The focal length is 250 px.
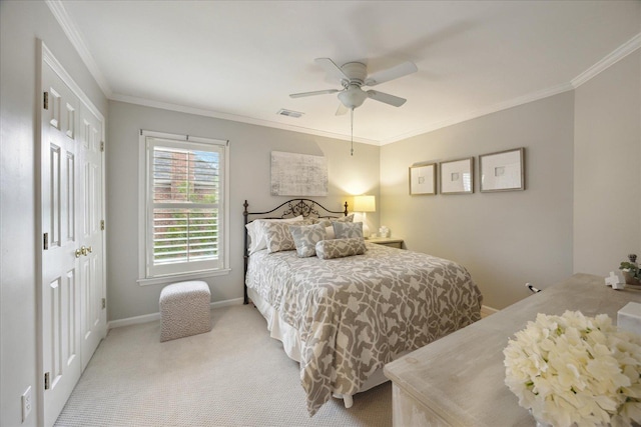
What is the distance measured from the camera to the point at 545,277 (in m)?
2.80

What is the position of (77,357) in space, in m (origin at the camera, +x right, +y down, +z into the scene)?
(-1.89, 1.12, 1.97)

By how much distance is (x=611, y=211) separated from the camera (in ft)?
7.19

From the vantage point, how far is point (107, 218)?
2861mm

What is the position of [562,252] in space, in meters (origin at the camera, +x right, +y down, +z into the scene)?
(2.56, 0.41, 2.69)

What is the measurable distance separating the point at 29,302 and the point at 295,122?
11.0 feet

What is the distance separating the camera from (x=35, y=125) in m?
1.40

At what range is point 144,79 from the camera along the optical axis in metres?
2.59

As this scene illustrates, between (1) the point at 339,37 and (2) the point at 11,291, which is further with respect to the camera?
(1) the point at 339,37

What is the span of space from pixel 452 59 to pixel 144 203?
359 cm

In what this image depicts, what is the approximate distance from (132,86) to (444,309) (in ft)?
12.6

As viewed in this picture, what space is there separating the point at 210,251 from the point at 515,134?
13.4 feet

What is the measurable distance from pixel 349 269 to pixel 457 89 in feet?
7.48

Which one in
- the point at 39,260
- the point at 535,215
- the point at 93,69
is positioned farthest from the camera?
the point at 535,215

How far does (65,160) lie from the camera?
1.78 metres

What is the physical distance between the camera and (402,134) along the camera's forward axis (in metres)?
4.43

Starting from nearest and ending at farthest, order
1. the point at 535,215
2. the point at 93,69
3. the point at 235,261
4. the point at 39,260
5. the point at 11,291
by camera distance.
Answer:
the point at 11,291, the point at 39,260, the point at 93,69, the point at 535,215, the point at 235,261

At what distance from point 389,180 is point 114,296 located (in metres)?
4.39

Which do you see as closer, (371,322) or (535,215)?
(371,322)

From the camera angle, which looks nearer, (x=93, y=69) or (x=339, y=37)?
(x=339, y=37)

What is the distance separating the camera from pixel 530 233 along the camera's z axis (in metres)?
2.92

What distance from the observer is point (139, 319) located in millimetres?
3025

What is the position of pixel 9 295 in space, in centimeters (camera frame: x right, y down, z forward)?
(-143, 38, 117)
